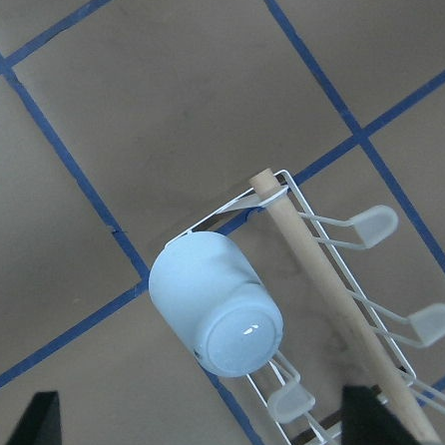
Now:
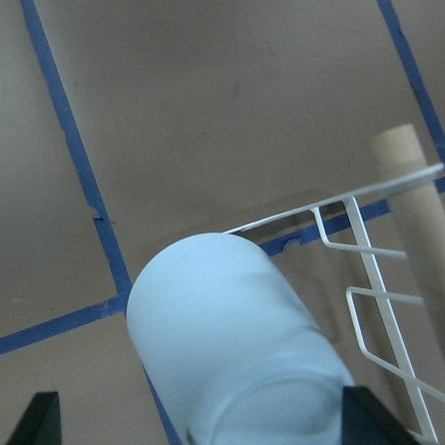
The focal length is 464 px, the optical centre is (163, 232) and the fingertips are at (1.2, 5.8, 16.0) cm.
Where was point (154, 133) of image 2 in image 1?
[137, 161]
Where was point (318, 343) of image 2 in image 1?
[252, 289]
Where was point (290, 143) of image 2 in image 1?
[234, 142]
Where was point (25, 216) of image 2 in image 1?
[65, 243]
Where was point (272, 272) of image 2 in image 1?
[228, 251]
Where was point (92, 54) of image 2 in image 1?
[79, 117]
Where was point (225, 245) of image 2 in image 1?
[198, 241]
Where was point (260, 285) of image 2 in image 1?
[222, 262]
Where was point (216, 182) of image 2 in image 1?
[188, 184]
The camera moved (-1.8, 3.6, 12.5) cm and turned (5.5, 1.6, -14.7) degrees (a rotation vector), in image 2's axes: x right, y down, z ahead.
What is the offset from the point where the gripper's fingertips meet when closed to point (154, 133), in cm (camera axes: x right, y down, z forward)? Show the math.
Same point in image 1: (137, 161)
Lens distortion: small
Without the rotation = (137, 161) rotated by (-5.5, -1.6, 14.7) degrees = (138, 200)
Disparity in y = 200 − 133 = 67 px
Pixels from centre = 200 − 232 = -32 px
Depth = (focal length × move down − pixels from centre × move ahead) ÷ disparity = (464 × 3.6 − (-32) × 12.5) ÷ 67 = (1670.4 − (-400)) ÷ 67 = 2070.4 ÷ 67 = 30.9 cm
Right of the camera = (x − centre x) × depth ÷ focal length = (154 − 163) × 30.9 ÷ 464 = -0.6 cm
Down from the camera = (y − centre y) × depth ÷ focal length = (133 − 232) × 30.9 ÷ 464 = -6.6 cm
Offset = (right, down, depth) − fingertips = (-0.6, -6.6, 30.9) − (1.2, 5.8, 16.0) = (-1.8, -12.4, 14.9) cm
Between the fingers? no
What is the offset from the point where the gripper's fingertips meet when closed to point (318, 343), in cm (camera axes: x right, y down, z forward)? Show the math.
Same point in image 1: (252, 289)
Lens distortion: small
Without the rotation = (252, 289) rotated by (-5.5, -1.6, 14.7) degrees = (217, 354)
Disparity in x = 217 − 318 = -101 px
Pixels from centre = 217 − 163 = 54 px
Depth = (focal length × move right − pixels from centre × move ahead) ÷ disparity = (464 × (-1.8) − 54 × 12.5) ÷ (-101) = (-835.2 − 675) ÷ (-101) = -1510.2 ÷ (-101) = 15.0 cm
Right of the camera = (x − centre x) × depth ÷ focal length = (318 − 163) × 15.0 ÷ 464 = 5.0 cm
Down from the camera = (y − centre y) × depth ÷ focal length = (343 − 232) × 15.0 ÷ 464 = 3.6 cm
Offset = (right, down, depth) − fingertips = (5.0, 3.6, 15.0) − (1.2, 5.8, 16.0) = (3.8, -2.2, -1.0) cm
Between the fingers? no
